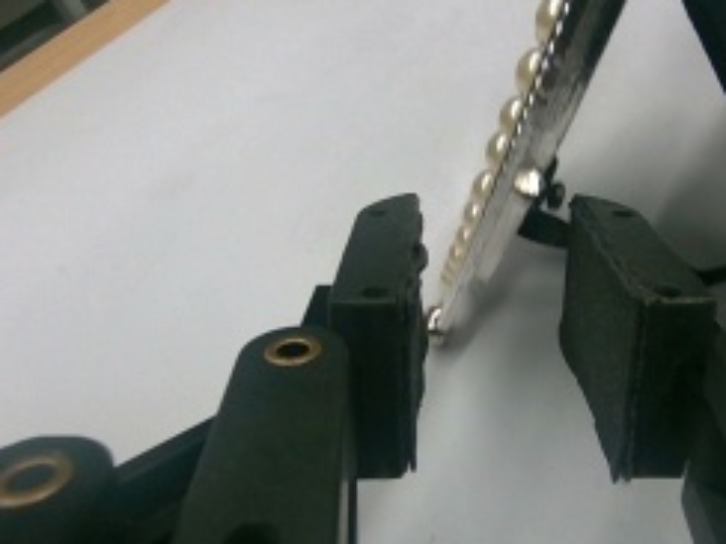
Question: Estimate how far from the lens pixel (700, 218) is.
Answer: Somewhere near 8 inches.

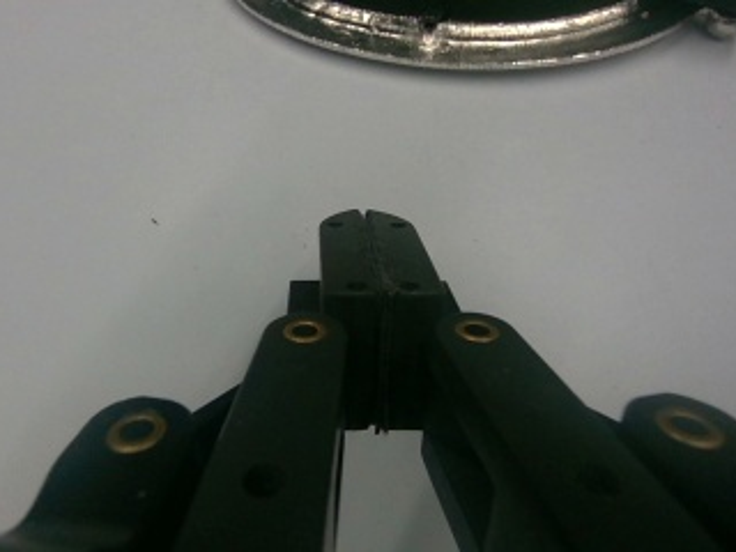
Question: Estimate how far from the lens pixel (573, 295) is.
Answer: Somewhere near 5 inches.

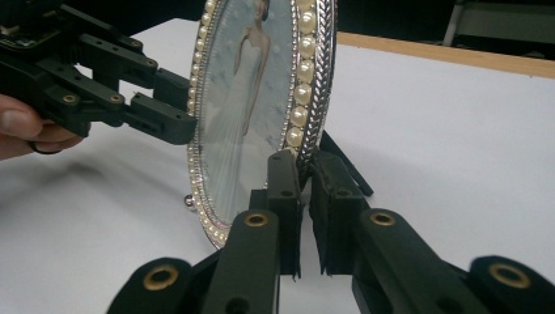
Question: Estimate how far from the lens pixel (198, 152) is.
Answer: Somewhere near 8 inches.

